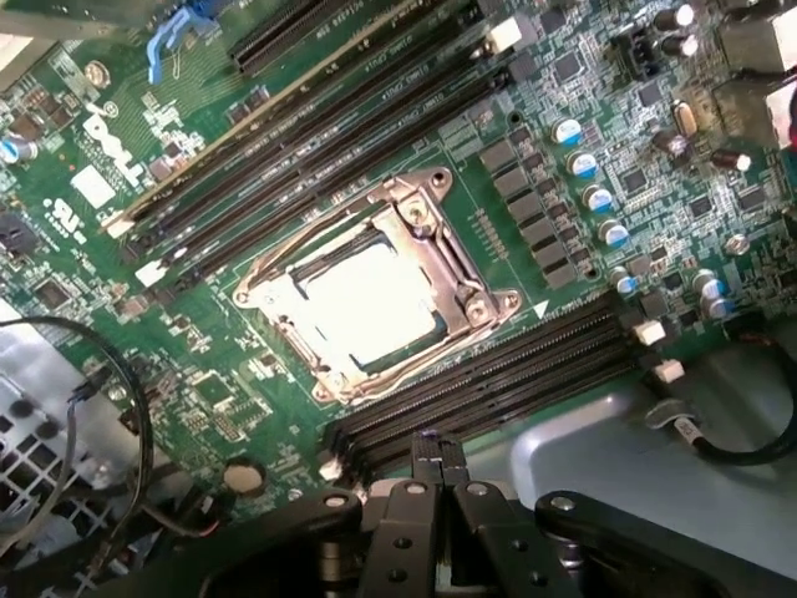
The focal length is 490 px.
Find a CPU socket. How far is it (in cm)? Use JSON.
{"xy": [375, 292], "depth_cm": 19.0}
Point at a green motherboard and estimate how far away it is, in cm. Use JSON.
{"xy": [115, 136], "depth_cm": 17.8}
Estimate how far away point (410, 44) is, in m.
0.156
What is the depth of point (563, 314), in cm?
19.6
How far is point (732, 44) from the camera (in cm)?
14.6
